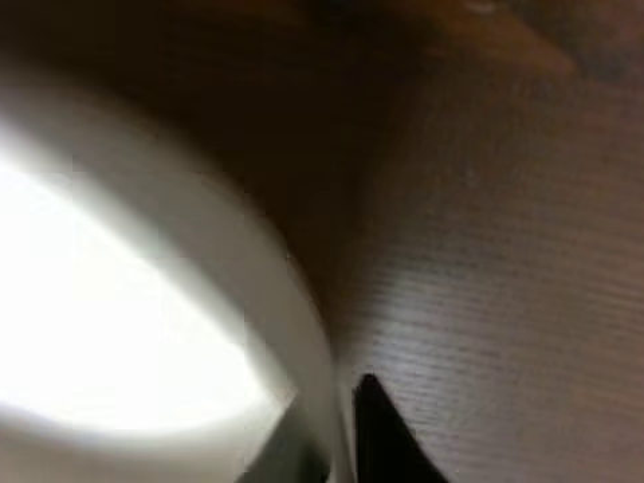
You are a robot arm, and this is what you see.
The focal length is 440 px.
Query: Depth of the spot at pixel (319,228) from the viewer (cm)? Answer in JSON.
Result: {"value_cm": 12.1}
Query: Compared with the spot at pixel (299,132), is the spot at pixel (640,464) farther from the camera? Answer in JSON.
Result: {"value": true}
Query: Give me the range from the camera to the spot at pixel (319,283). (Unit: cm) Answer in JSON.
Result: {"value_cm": 12.8}
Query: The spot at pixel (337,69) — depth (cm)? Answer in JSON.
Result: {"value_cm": 10.3}
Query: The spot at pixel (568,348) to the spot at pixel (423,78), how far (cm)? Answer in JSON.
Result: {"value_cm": 9.3}
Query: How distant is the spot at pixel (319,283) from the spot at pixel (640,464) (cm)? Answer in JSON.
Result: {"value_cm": 13.3}
